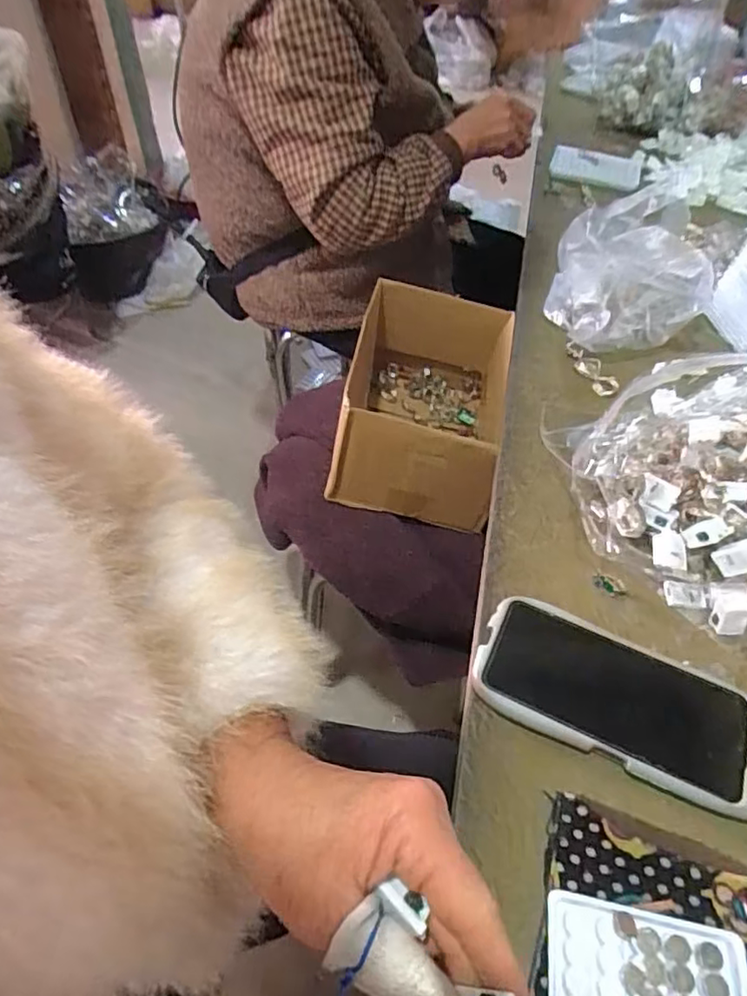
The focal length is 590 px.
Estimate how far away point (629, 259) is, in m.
0.574
